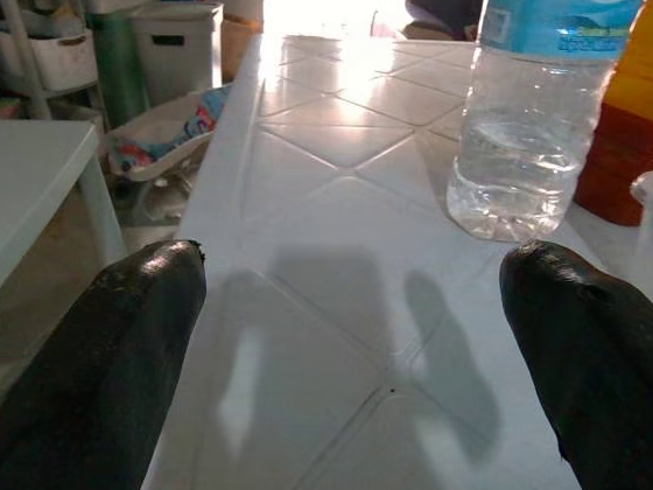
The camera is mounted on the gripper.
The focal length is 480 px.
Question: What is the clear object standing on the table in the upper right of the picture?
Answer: A plastic water bottle

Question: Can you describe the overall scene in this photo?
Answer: Two dark gripper fingers reach over a pale tabletop with a pattern of crossing lines, and bright light reflects off its far end. Some items stand along the right side of the table, while another pale surface, bins and a basket can be seen to the left.

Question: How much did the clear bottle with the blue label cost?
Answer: Can't tell from the photo

Question: How far away from the viewer does the bare tabletop @ (334,307) sit in inches? Answer in JSON.
Answer: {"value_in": 7.4}

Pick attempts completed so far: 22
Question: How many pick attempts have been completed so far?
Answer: So far, 22 pick attempts have been completed.

